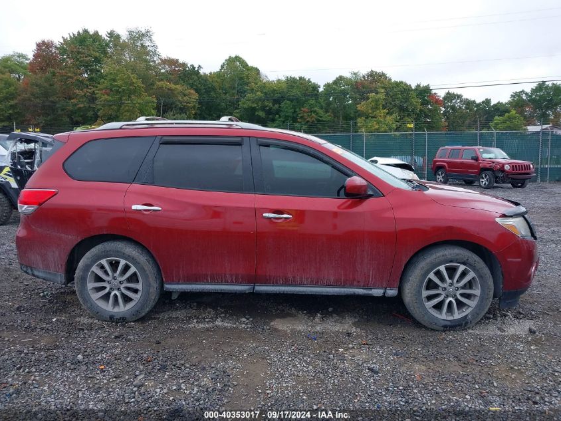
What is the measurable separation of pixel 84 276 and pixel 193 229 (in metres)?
1.12

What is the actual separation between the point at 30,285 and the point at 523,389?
5224 mm

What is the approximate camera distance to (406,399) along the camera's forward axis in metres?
2.94

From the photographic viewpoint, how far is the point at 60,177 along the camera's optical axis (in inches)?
164

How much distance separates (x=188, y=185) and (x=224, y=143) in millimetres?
521

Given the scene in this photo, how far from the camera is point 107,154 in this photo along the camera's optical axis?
4214 millimetres

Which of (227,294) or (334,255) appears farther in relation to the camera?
(227,294)

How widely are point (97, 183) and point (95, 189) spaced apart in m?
0.07

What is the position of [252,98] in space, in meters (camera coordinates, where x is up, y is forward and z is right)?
(14.52, 56.59, -3.65)

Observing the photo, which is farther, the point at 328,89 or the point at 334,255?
the point at 328,89

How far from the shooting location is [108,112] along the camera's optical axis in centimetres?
4077

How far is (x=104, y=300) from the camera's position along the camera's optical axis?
4.13m

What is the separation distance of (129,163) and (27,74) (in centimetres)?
6767

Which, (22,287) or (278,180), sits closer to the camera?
(278,180)

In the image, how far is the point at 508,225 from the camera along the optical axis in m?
3.87

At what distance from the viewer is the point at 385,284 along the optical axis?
3.93 metres

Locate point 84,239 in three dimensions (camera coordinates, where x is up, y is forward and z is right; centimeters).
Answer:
(-27, 408, -182)

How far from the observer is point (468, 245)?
394 cm

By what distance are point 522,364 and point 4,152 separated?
10468 millimetres

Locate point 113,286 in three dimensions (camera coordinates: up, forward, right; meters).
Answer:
(-0.71, 4.08, -1.56)

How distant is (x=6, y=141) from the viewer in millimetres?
10362

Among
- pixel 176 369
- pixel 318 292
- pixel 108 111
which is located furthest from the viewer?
pixel 108 111

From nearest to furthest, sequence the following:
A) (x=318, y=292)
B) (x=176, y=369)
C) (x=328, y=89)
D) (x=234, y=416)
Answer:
(x=234, y=416), (x=176, y=369), (x=318, y=292), (x=328, y=89)
